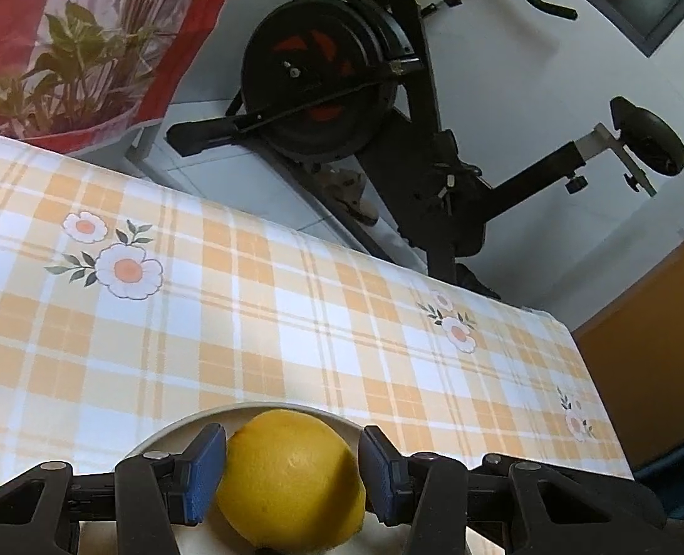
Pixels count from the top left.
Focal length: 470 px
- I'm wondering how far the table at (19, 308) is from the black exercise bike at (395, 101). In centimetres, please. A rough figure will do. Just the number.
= 113
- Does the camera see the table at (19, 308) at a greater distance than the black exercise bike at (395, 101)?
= No.
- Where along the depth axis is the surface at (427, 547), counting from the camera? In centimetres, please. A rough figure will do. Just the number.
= 6
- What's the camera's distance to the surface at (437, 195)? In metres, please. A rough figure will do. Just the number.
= 1.13
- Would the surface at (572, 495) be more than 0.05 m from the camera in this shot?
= Yes.
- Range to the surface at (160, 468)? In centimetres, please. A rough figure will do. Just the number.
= 10
